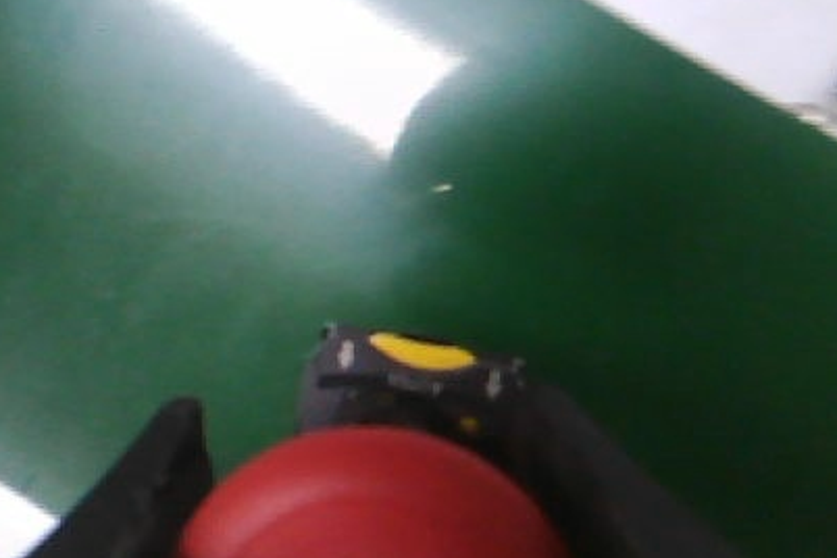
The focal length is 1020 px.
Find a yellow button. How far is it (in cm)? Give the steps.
Pixel: (423, 354)
Endpoints: (372, 344), (472, 365)
Size in the image = √((472 - 372)² + (365 - 344)²) = 102 px
True size ≈ 1.1 cm
Distance from the camera = focal length × true size / size in the image = 1020 × 1.1 / 102 = 11.0 cm
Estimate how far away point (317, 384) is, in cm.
11.5
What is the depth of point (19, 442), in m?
0.215
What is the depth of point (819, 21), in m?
0.254
